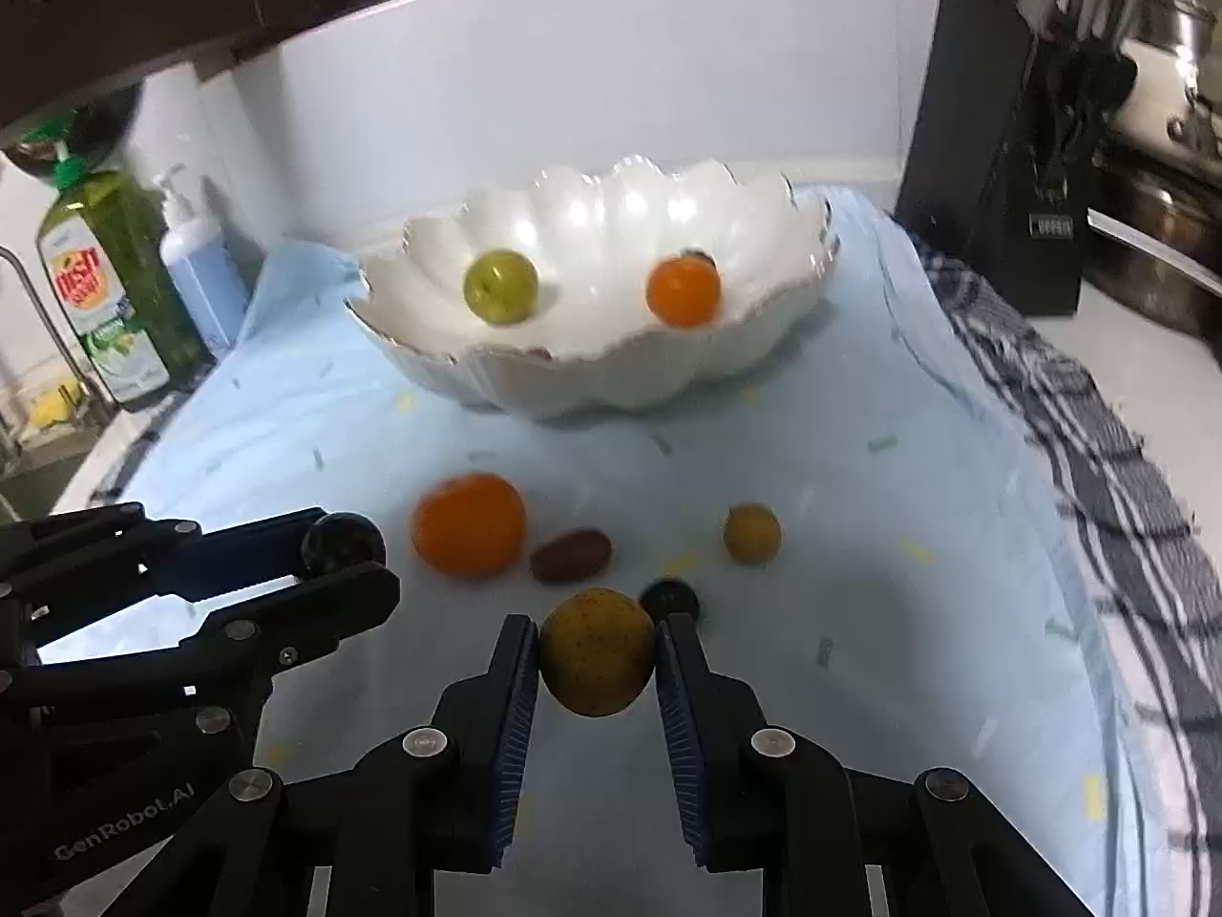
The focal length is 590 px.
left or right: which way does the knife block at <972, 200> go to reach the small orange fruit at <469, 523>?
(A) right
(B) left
(B)

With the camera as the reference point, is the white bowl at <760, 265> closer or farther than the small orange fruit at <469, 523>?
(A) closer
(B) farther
(B)

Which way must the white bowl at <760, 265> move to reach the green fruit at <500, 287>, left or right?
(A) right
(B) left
(B)

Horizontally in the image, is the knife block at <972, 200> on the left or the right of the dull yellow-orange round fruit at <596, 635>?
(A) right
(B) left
(A)

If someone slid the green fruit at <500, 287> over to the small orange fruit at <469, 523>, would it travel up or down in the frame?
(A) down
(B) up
(A)

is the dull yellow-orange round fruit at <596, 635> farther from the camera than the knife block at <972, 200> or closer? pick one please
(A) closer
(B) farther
(A)

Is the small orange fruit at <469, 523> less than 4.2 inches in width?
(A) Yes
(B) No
(A)

